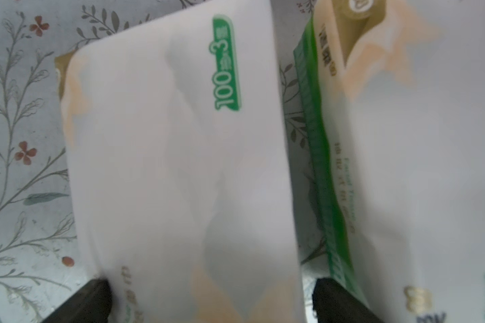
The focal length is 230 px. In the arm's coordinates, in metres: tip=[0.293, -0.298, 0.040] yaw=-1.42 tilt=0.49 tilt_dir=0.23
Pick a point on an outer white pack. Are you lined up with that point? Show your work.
Outer white pack: pixel (426, 54)
Spot straight below the gripper: (217, 290)
Gap right in the picture ≈ 0.067 m
Gap up in the picture ≈ 0.081 m
Picture right, in the arm's axes = (cos(yaw), sin(yaw)) = (cos(-1.42), sin(-1.42)) = (0.150, -0.989)
Picture up, in the arm's axes = (-sin(yaw), cos(yaw)) = (0.989, 0.150)
Move = gap right × picture right + gap up × picture up = 0.067 × (0.150, -0.989) + 0.081 × (0.989, 0.150) = (0.090, -0.054) m
New position = tip + move = (0.293, -0.298) + (0.090, -0.054) = (0.383, -0.352) m
Distance to move = √(0.090² + (-0.054)²) = 0.105 m
Lined up (within 0.02 m)? 0.105 ≥ 0.02, so no
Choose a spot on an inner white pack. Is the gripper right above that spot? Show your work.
Inner white pack: pixel (171, 100)
Spot straight below the gripper: (217, 290)
Gap right in the picture ≈ -0.015 m
Gap up in the picture ≈ 0.070 m
Picture right, in the arm's axes = (cos(yaw), sin(yaw)) = (cos(-1.42), sin(-1.42)) = (0.150, -0.989)
Picture up, in the arm's axes = (-sin(yaw), cos(yaw)) = (0.989, 0.150)
Move = gap right × picture right + gap up × picture up = -0.015 × (0.150, -0.989) + 0.070 × (0.989, 0.150) = (0.067, 0.025) m
New position = tip + move = (0.293, -0.298) + (0.067, 0.025) = (0.360, -0.273) m
Distance to move = √(0.067² + 0.025²) = 0.072 m
Lined up (within 0.02 m)? 0.072 ≥ 0.02, so no
